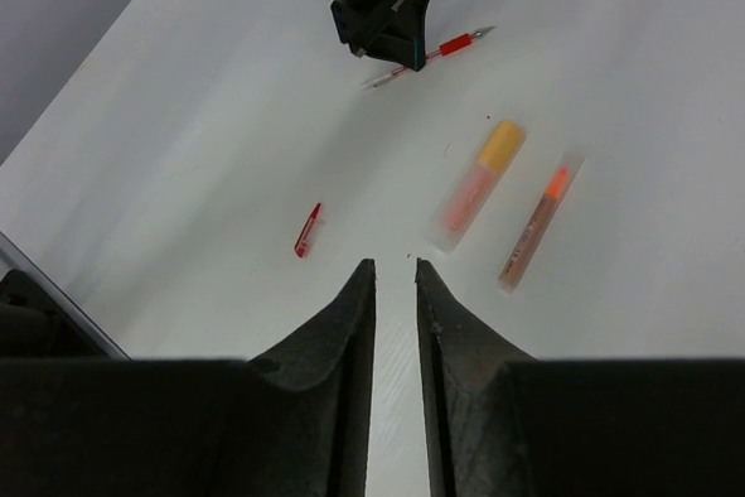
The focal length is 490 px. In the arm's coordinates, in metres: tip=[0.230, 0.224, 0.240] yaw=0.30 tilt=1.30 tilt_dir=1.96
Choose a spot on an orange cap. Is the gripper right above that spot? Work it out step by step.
Orange cap: pixel (506, 139)
Where the gripper would land: (499, 357)
Gap right in the image ~ 0.023 m
Gap up in the image ~ 0.165 m
Image right, in the arm's axes = (cos(yaw), sin(yaw)) = (cos(0.30), sin(0.30)) = (0.955, 0.296)
Image up, in the arm's axes = (-sin(yaw), cos(yaw)) = (-0.296, 0.955)
Move = gap right * image right + gap up * image up = 0.023 * (0.955, 0.296) + 0.165 * (-0.296, 0.955) = (-0.027, 0.164) m
Goal = tip + move = (0.230, 0.224) + (-0.027, 0.164) = (0.203, 0.388) m
Length of the move = sqrt((-0.027)**2 + 0.164**2) = 0.166 m
Lined up (within 0.02 m)? 0.166 >= 0.02, so no
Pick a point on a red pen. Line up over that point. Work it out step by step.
Red pen: pixel (463, 40)
Where the gripper would land: (499, 357)
Gap right in the image ~ -0.007 m
Gap up in the image ~ 0.279 m
Image right, in the arm's axes = (cos(yaw), sin(yaw)) = (cos(0.30), sin(0.30)) = (0.955, 0.296)
Image up, in the arm's axes = (-sin(yaw), cos(yaw)) = (-0.296, 0.955)
Move = gap right * image right + gap up * image up = -0.007 * (0.955, 0.296) + 0.279 * (-0.296, 0.955) = (-0.089, 0.264) m
Goal = tip + move = (0.230, 0.224) + (-0.089, 0.264) = (0.141, 0.488) m
Length of the move = sqrt((-0.089)**2 + 0.264**2) = 0.279 m
Lined up to begin with (within 0.02 m)? 0.279 >= 0.02, so no
